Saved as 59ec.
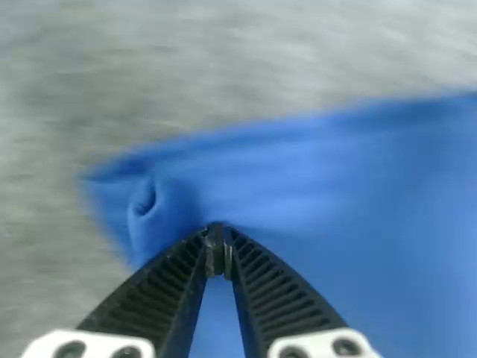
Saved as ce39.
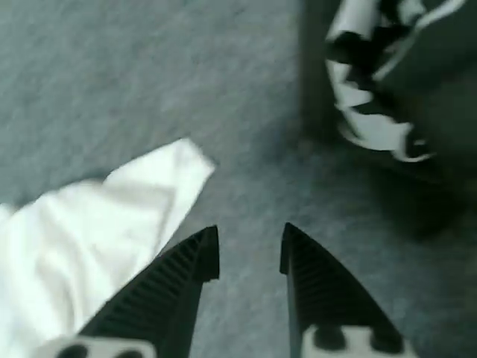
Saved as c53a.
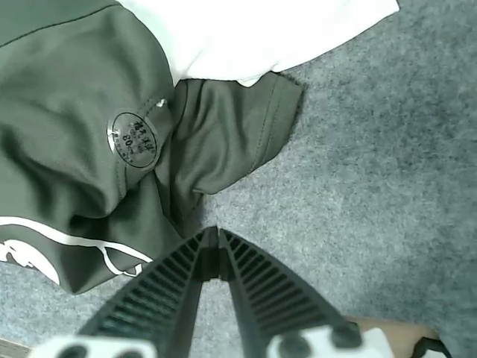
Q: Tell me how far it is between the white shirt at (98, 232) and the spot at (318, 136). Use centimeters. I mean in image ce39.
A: ~14.9 centimetres
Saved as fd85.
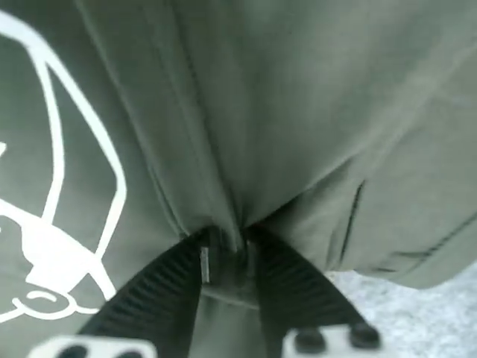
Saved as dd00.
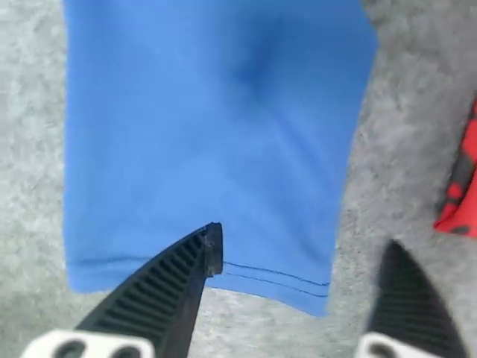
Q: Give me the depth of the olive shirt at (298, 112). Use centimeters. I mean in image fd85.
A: ~10.1 centimetres
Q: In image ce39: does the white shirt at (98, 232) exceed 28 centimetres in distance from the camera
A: No
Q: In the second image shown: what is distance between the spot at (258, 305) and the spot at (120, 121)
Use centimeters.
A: ~15.8 centimetres
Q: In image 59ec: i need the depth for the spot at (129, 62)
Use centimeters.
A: ~12.7 centimetres
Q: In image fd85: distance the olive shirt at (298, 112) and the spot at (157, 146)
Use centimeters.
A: ~4.5 centimetres
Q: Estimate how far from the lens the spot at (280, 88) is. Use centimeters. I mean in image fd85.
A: ~9.8 centimetres
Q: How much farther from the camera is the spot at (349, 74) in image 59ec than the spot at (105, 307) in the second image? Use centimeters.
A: 4.7 centimetres
